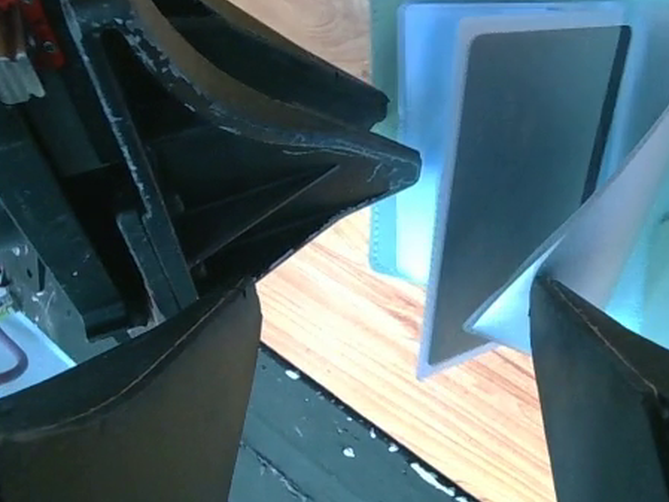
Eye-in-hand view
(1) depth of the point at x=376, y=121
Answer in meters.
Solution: 0.211m
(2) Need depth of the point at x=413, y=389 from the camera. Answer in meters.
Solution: 0.260m
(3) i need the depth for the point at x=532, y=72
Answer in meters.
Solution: 0.134m
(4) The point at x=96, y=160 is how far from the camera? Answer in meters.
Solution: 0.130m
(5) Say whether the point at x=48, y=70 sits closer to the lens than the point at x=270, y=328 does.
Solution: Yes
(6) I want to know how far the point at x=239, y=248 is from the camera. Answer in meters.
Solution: 0.184m
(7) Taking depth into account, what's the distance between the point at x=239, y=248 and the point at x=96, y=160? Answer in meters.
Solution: 0.059m
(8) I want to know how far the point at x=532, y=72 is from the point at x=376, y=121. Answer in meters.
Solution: 0.083m
